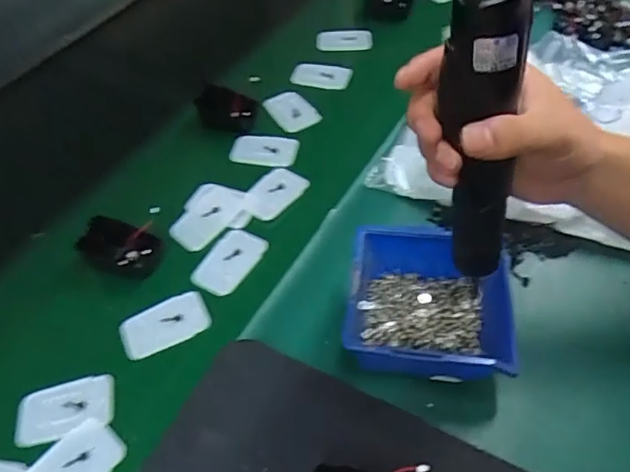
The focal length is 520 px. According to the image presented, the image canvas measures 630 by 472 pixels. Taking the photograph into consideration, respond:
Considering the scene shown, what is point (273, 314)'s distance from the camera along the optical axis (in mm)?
443

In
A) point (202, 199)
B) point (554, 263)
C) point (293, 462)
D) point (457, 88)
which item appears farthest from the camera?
point (202, 199)

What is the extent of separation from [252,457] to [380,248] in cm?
18.8

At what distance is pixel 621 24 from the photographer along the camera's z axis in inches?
25.73

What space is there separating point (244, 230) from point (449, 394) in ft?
0.793

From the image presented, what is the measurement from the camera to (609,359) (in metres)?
0.430

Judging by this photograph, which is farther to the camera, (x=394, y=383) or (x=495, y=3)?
(x=394, y=383)

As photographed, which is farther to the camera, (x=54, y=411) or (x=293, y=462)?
(x=54, y=411)

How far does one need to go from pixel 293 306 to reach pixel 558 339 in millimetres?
228

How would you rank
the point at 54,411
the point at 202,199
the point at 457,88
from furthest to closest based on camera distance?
1. the point at 202,199
2. the point at 54,411
3. the point at 457,88

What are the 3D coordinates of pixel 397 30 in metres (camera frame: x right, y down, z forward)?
(0.116, -0.290, 0.732)

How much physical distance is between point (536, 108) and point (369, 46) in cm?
46.4

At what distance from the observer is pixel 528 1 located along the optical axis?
247 millimetres

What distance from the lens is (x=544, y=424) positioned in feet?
1.311

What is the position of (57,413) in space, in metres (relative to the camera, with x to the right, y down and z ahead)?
(-0.202, 0.139, 0.408)

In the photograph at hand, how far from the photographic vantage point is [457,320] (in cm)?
41.6

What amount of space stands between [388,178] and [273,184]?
0.119 metres

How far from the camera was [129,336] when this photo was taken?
1.451ft

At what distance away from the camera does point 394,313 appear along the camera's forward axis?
1.384 ft

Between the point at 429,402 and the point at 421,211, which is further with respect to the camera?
the point at 421,211

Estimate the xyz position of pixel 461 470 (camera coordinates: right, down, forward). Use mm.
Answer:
(100, 161, 356)

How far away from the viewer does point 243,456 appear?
0.370 meters

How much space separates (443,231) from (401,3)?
44.2 centimetres
